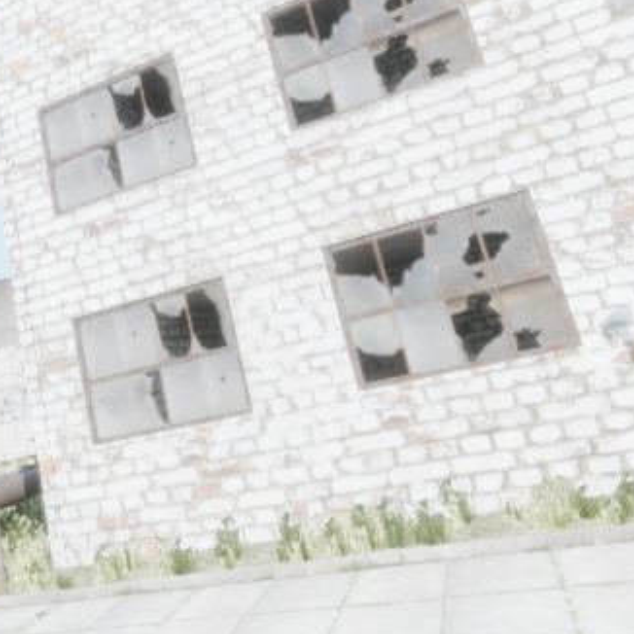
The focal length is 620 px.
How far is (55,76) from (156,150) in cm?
705

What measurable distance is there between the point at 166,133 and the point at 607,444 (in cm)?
1480

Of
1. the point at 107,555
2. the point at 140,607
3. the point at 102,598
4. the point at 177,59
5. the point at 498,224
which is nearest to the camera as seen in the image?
the point at 140,607

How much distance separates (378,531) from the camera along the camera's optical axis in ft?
26.4

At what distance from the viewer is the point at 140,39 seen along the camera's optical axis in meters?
10.0

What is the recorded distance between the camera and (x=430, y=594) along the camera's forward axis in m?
6.53

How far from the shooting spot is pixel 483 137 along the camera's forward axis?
8.81m

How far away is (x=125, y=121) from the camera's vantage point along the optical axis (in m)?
15.8

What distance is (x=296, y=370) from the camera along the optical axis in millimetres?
9384

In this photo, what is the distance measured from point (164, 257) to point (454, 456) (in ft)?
16.9

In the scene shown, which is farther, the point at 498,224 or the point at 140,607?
the point at 498,224

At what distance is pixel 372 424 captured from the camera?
9143mm

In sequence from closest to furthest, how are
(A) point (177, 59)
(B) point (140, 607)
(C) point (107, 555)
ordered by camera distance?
(B) point (140, 607) < (C) point (107, 555) < (A) point (177, 59)

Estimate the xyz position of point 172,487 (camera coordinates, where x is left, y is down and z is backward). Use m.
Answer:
(2.30, 2.59, -9.81)

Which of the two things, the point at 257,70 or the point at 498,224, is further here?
the point at 498,224

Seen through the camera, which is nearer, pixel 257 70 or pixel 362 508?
pixel 362 508

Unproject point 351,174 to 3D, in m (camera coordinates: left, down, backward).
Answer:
(-0.46, -2.15, -9.20)

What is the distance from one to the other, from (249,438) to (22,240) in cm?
540

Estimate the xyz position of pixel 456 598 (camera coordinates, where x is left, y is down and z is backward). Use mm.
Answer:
(-1191, 2509, -6337)

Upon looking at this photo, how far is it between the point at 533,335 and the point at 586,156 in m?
9.61

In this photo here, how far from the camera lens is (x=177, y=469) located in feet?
32.1

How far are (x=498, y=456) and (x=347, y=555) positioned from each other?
97.0 inches

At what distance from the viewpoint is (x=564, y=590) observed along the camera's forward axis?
610 centimetres
